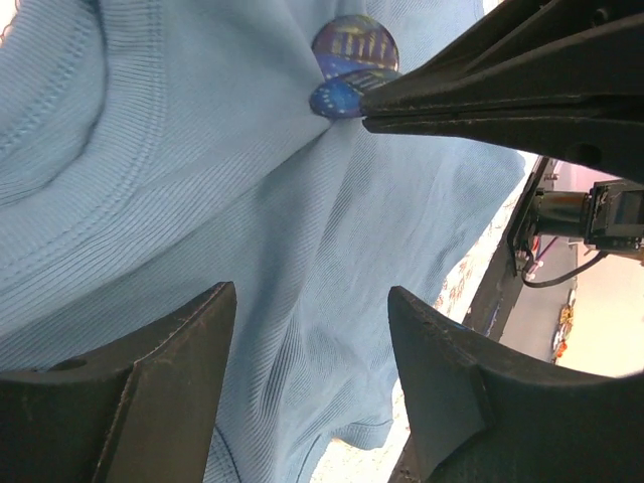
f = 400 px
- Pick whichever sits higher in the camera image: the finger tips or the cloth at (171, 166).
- the cloth at (171, 166)
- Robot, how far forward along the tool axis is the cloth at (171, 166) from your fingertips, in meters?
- 0.024 meters
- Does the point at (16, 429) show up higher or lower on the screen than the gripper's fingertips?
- lower
